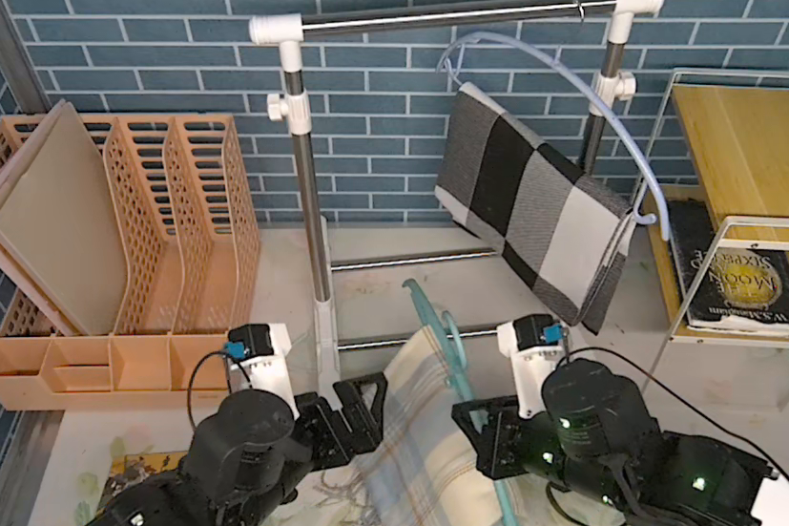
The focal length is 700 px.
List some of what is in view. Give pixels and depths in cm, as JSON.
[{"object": "beige flat board", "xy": [59, 233], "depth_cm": 100.5}]
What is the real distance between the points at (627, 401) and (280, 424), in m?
0.256
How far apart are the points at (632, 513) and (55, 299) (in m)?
0.756
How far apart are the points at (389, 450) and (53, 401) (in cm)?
48.3
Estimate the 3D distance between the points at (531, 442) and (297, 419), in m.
0.208
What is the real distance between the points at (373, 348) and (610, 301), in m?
0.346
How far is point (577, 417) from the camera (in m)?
0.518
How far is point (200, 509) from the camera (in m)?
0.524
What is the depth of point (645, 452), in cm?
53.5
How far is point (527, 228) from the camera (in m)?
0.953
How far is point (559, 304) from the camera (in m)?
0.970
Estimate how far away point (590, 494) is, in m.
0.574
